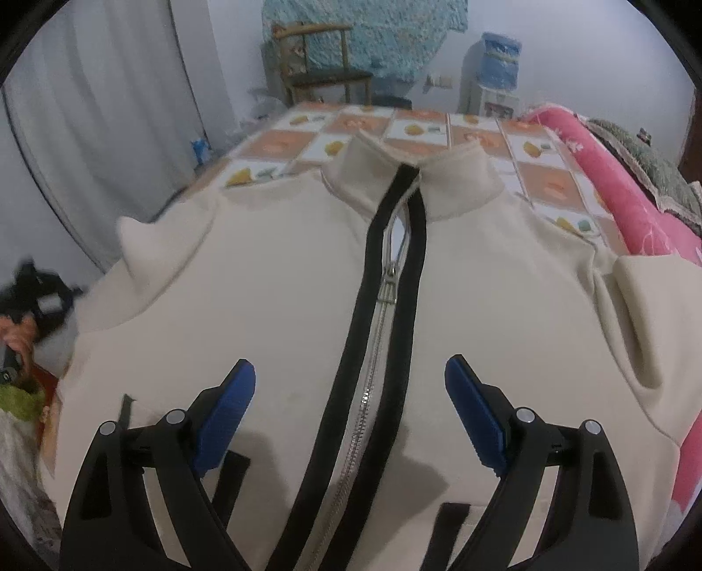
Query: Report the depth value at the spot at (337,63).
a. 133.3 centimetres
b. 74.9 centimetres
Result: a.
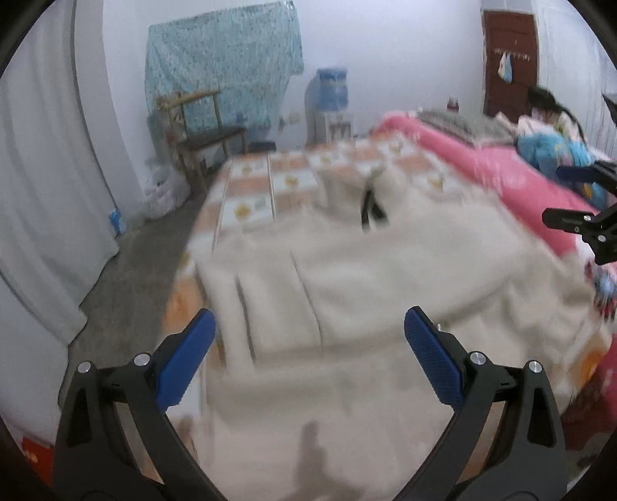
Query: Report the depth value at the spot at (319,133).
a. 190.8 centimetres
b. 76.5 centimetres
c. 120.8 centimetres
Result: a.
